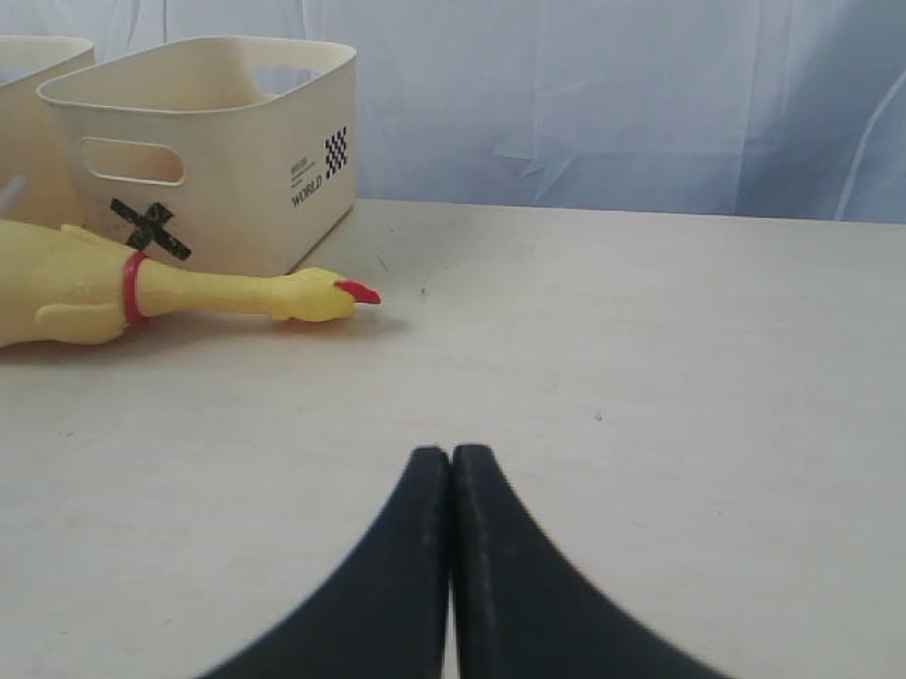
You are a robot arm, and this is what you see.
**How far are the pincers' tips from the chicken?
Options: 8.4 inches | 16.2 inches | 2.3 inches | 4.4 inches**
16.2 inches

